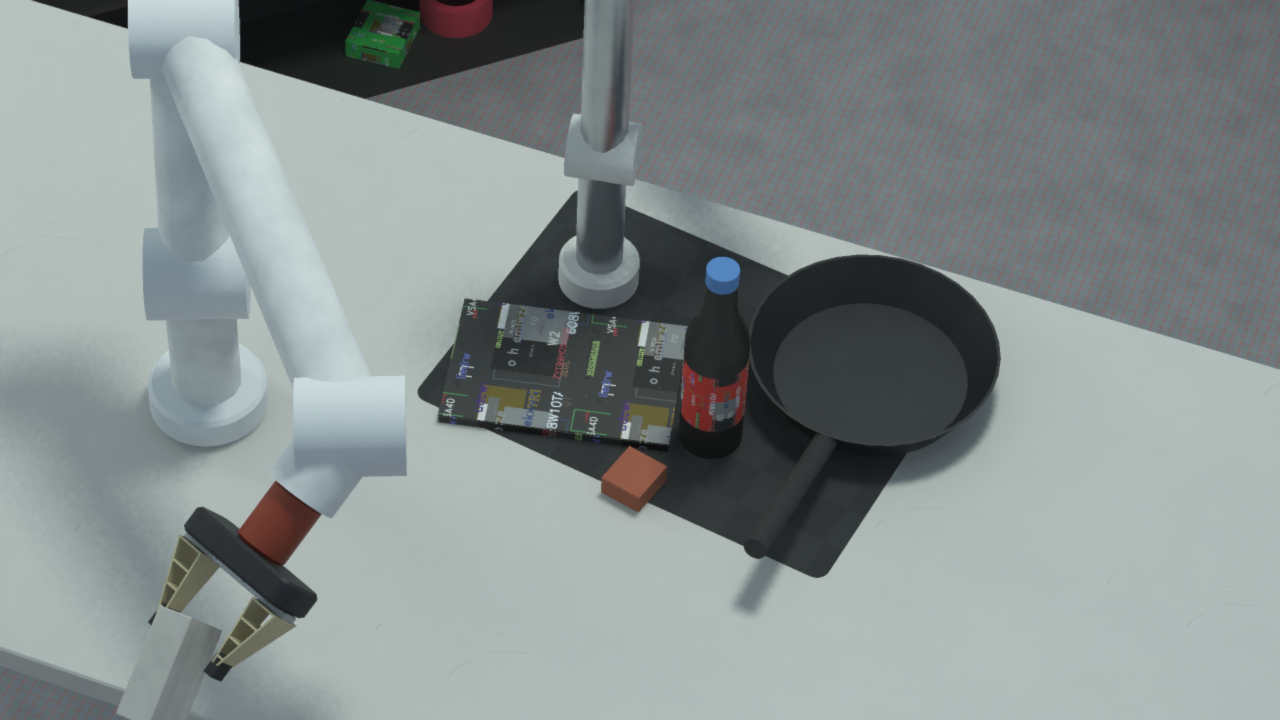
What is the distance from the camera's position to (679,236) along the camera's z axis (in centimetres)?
342.9

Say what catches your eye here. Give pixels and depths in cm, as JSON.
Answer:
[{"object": "pan", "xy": [867, 364], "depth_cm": 332.3}, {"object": "bottle", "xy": [715, 367], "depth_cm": 314.5}]

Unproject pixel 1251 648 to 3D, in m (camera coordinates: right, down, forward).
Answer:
(0.550, 0.260, 3.123)

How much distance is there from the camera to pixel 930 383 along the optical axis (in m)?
3.310

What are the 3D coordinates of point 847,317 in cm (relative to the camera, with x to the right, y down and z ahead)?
(20.1, -4.1, 336.1)

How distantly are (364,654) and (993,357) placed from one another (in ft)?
2.192

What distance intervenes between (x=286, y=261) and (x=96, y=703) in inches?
51.03

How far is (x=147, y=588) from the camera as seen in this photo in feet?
10.251

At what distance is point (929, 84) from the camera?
4771mm

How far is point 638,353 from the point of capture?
3314 millimetres

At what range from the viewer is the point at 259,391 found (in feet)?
10.613

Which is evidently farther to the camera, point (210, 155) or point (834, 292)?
point (834, 292)

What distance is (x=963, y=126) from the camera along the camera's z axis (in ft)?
15.486

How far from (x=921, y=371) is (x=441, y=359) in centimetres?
45.9

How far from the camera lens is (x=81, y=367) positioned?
329.2 centimetres

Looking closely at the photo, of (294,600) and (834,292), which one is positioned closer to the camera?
(294,600)

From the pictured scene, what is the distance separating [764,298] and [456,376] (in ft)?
0.997

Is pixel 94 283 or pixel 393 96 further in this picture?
pixel 393 96
